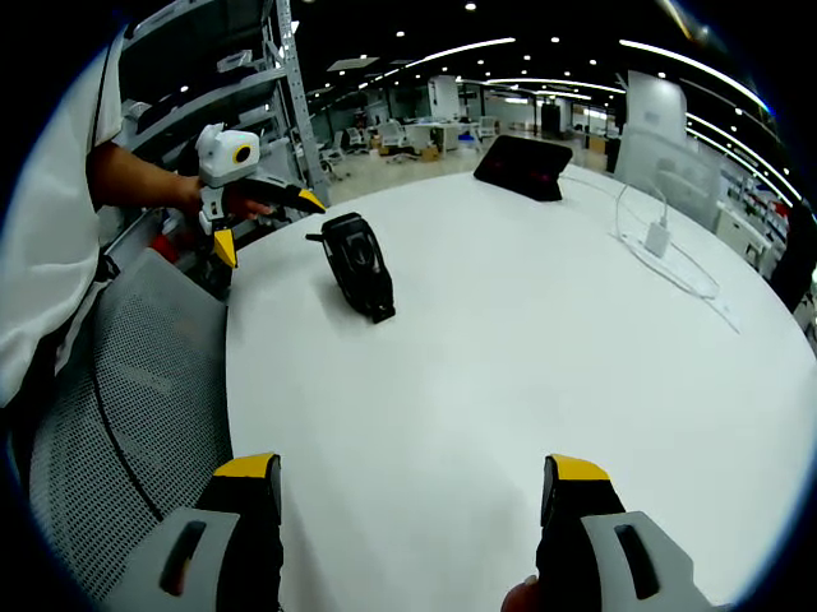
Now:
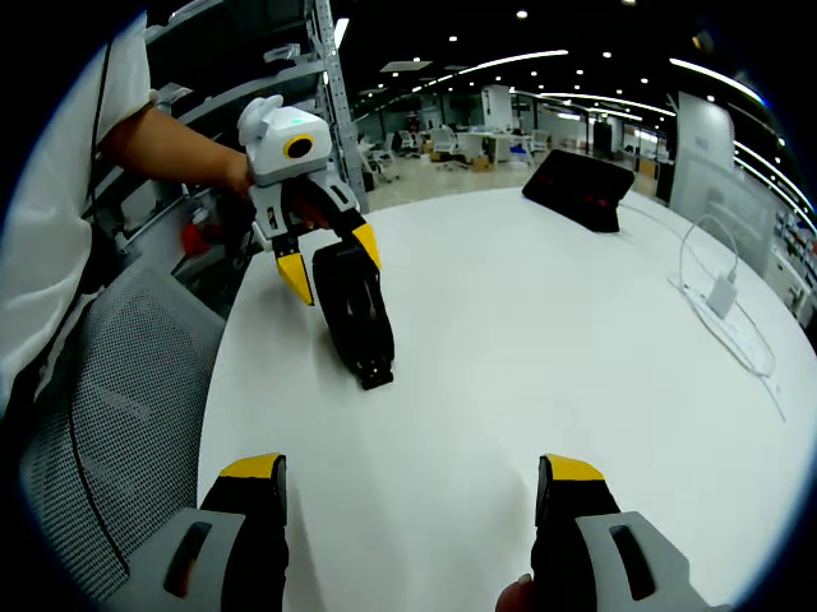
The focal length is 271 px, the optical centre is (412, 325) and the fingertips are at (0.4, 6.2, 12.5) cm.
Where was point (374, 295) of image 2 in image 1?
[375, 249]
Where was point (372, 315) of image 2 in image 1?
[375, 267]
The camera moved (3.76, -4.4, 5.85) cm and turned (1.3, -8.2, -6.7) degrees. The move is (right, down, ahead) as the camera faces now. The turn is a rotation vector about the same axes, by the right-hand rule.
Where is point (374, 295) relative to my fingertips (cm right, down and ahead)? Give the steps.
Match in image 1: (375, 249)
Lens distortion: small
With the camera's turn undone = (375, 249) rotated by (-1.3, 8.2, 6.7) degrees = (423, 255)
Shift in x = 423 − 374 = 49 px
Pixels from centre = 423 − 412 = 11 px
Depth = (focal length × move right − pixels from centre × move ahead) / shift = (271 × 3.76 − 11 × 5.85) / 49 = (1018.96 − 64.35) / 49 = 954.61 / 49 = 19.5 cm
Right of the camera = (x − centre x) × depth / focal length = (374 − 412) × 19.5 / 271 = -2.7 cm
Down from the camera = (y − centre y) × depth / focal length = (295 − 325) × 19.5 / 271 = -2.2 cm
From the fingertips = (right, down, depth) − fingertips = (-2.7, -2.2, 19.5) − (0.4, 6.2, 12.5) = (-3.1, -8.4, 7.0) cm
Between the fingers? no
